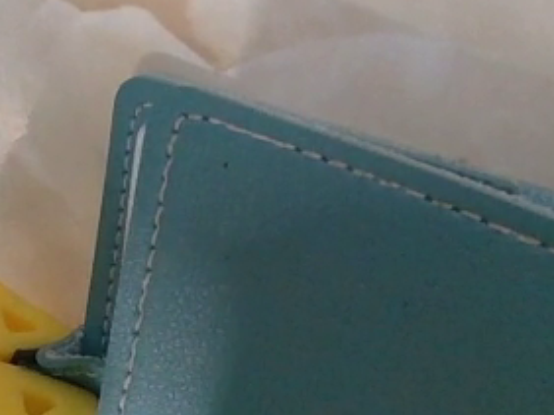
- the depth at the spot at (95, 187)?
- Seen from the camera, the spot at (95, 187) lies at a depth of 12.3 centimetres.
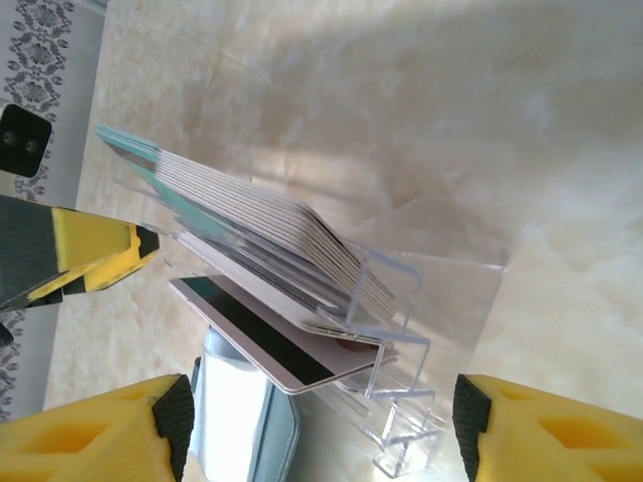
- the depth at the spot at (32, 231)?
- Seen from the camera, the spot at (32, 231) lies at a depth of 20.7 centimetres.
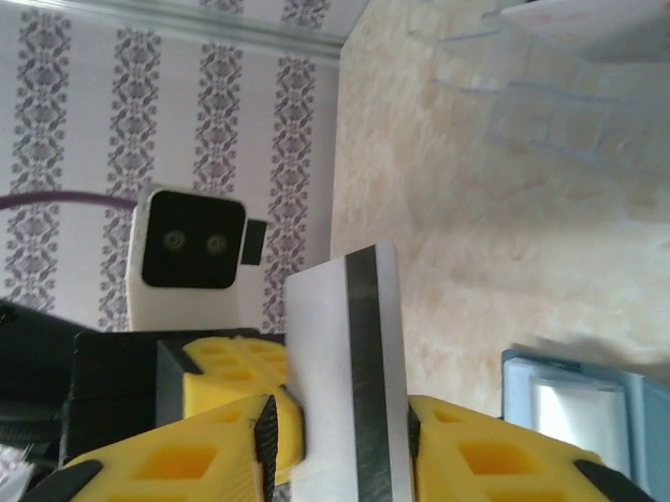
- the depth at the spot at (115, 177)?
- Seen from the camera, the spot at (115, 177) lies at a depth of 69.0 centimetres.
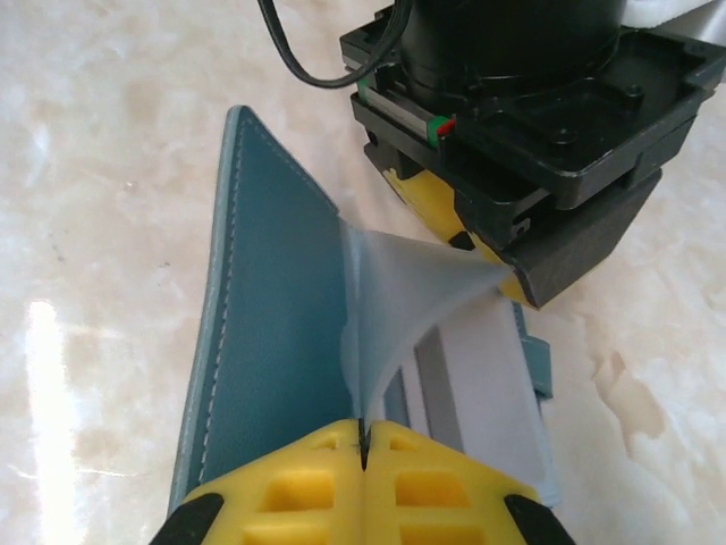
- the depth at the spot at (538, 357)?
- Seen from the camera, the spot at (538, 357) lies at a depth of 18.9 centimetres.
